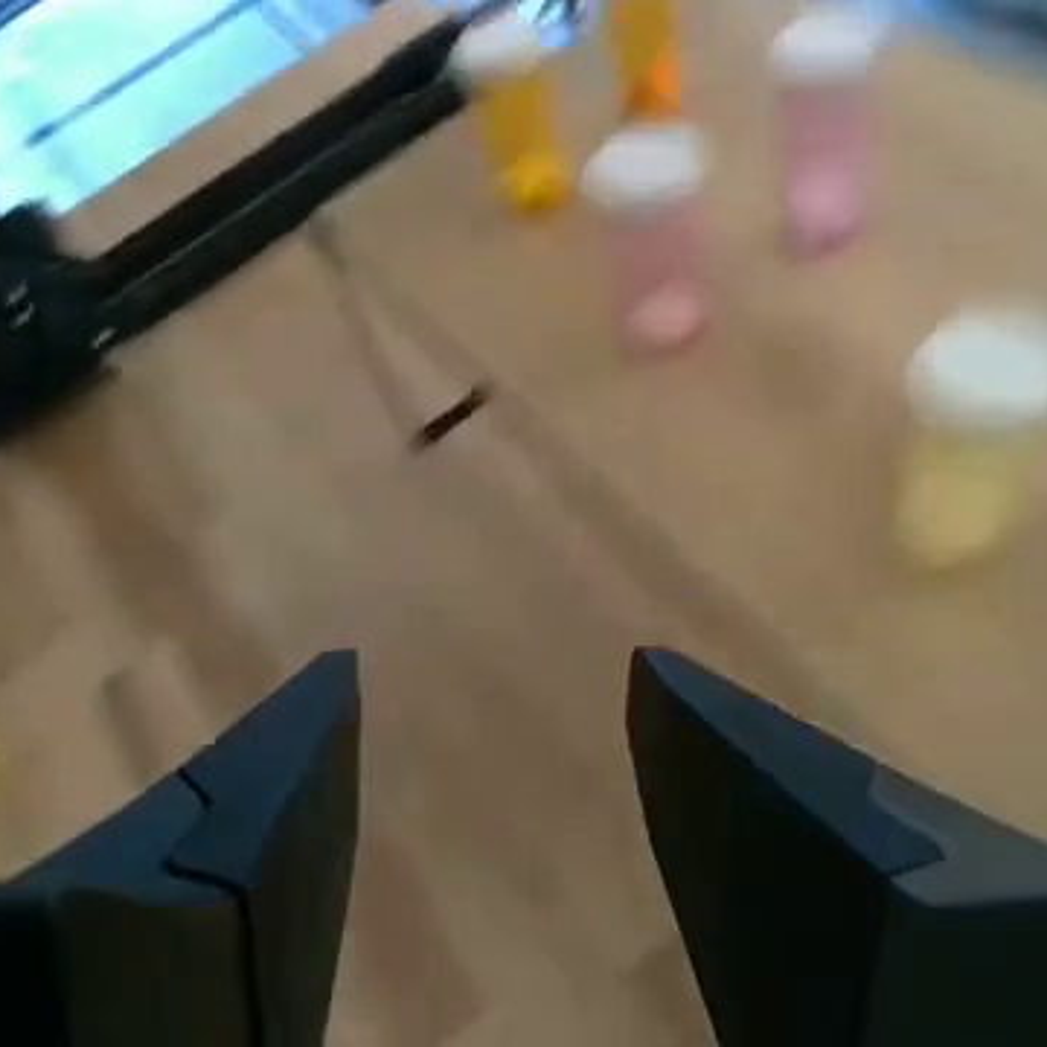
Would the pale yellow bottle at pixel [993, 373] have to move rightward in the image to sit directly above or below the pink bottle at pixel [644, 173]?
[A] yes [B] no
[B]
If a pointer moved straight across the picture from right to left, would it pass the pink bottle at pixel [644, 173] before the pale yellow bottle at pixel [993, 373]?
[A] no [B] yes
[A]
